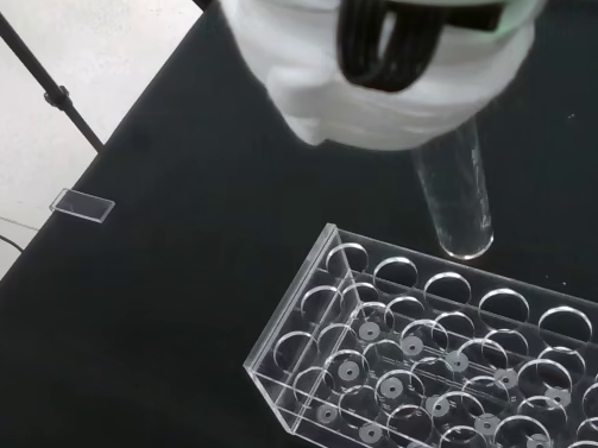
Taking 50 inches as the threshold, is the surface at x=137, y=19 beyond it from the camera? yes
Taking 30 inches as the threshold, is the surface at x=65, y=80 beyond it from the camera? yes
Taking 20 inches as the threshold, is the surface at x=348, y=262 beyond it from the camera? no
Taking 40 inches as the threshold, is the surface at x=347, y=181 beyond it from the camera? no
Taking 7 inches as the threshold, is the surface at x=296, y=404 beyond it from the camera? yes
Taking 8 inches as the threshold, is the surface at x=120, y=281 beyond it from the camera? yes
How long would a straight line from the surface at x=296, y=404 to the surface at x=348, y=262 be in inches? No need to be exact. 3 inches
